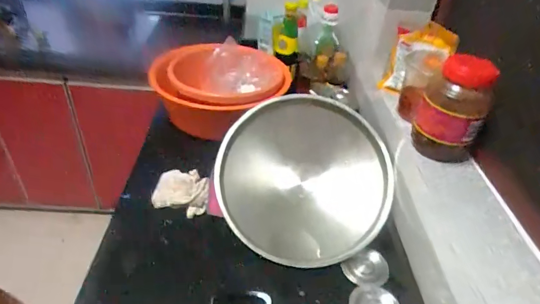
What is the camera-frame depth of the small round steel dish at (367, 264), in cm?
65.1
